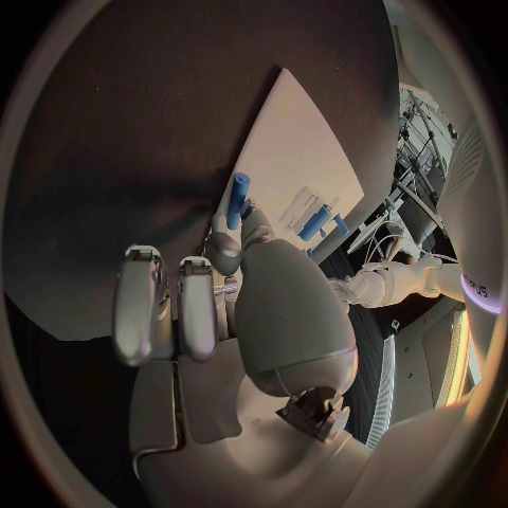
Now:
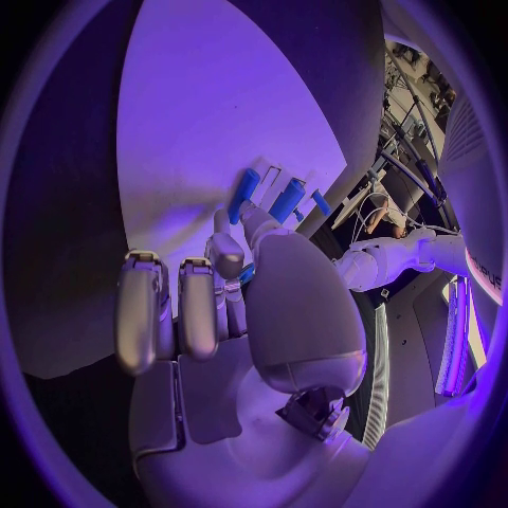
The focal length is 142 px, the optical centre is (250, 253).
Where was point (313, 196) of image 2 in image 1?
[335, 218]
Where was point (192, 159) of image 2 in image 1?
[270, 182]
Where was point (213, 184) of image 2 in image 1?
[275, 200]
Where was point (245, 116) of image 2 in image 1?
[303, 162]
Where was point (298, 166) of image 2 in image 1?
[327, 193]
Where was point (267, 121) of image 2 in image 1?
[314, 165]
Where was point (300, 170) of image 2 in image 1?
[328, 197]
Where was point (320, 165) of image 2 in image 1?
[342, 195]
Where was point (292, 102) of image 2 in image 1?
[330, 154]
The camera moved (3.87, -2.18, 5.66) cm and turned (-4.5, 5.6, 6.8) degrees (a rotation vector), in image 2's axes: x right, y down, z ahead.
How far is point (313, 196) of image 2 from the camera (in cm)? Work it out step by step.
In image 1: (335, 218)
Lens distortion: too large to triangulate
Depth: about 24.6 cm
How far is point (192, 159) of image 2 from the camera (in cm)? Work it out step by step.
In image 1: (270, 182)
Lens distortion: too large to triangulate
Depth: about 8.2 cm
